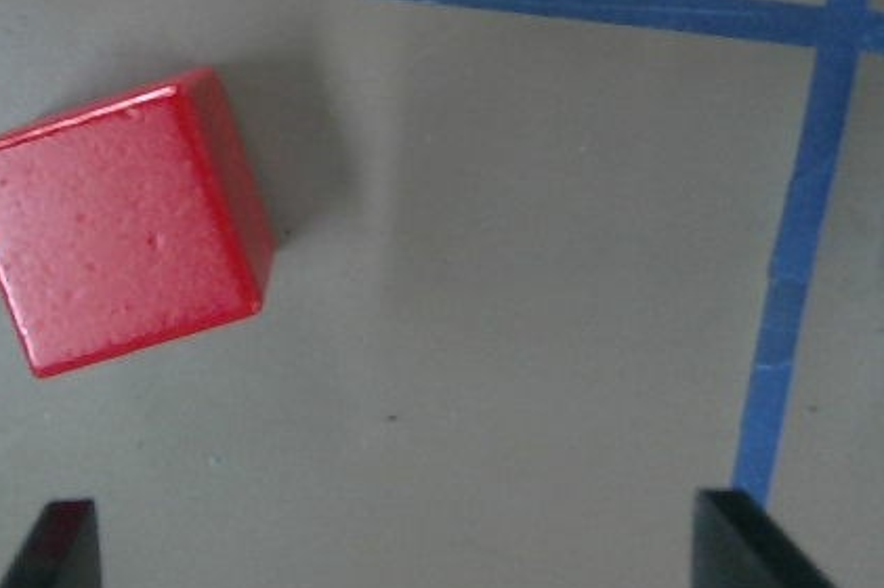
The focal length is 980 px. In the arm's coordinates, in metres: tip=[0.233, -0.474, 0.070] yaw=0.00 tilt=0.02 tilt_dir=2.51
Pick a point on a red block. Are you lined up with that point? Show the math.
Red block: pixel (118, 217)
Going straight down, the gripper lands at: (370, 361)
Gap right in the image ≈ -0.050 m
Gap up in the image ≈ 0.045 m
Image right, in the arm's axes = (cos(yaw), sin(yaw)) = (cos(0.00), sin(0.00)) = (1.000, 0.000)
Image up, in the arm's axes = (-sin(yaw), cos(yaw)) = (0.000, 1.000)
Move = gap right · image right + gap up · image up = -0.050 · (1.000, 0.000) + 0.045 · (0.000, 1.000) = (-0.050, 0.045) m
Goal = tip + move = (0.233, -0.474) + (-0.050, 0.045) = (0.183, -0.429) m
Distance to move = √((-0.050)² + 0.045²) = 0.067 m
Lined up (within 0.02 m)? 0.067 ≥ 0.02, so no
